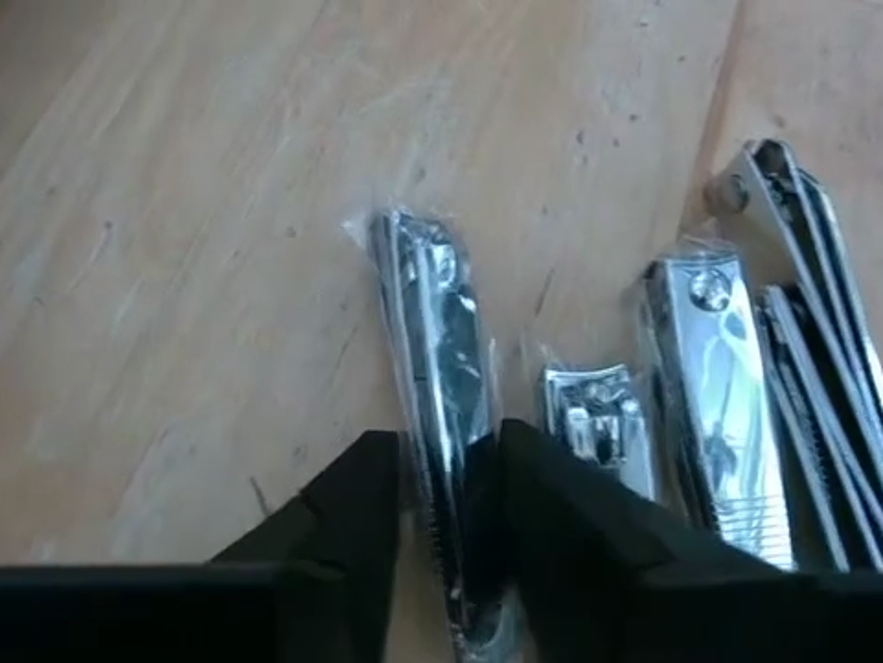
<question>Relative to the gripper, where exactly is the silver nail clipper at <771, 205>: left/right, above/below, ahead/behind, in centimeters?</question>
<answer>right 5.5, up 4.2, forward 0.6</answer>
